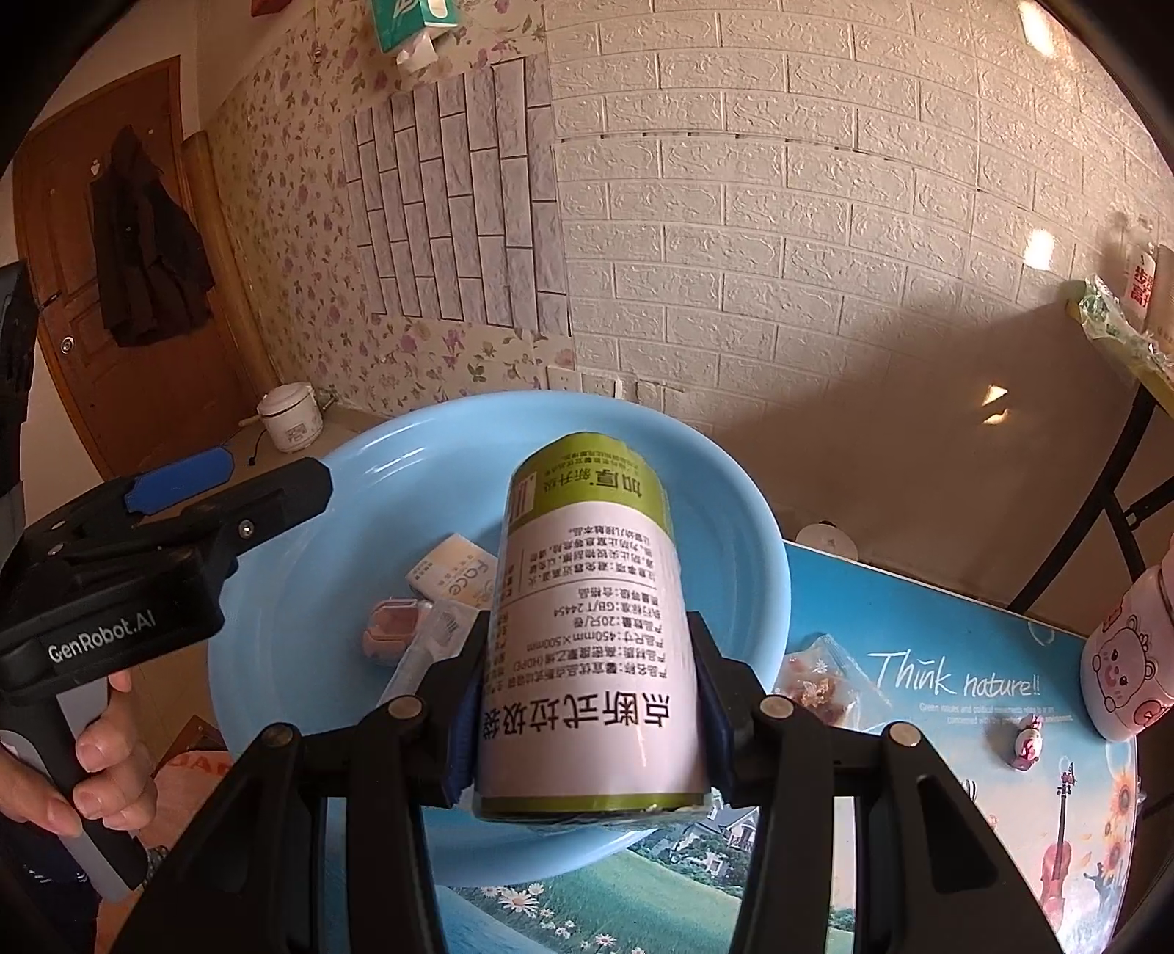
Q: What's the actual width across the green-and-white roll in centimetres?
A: roughly 4.4 centimetres
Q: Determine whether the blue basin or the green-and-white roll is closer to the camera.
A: It's the green-and-white roll.
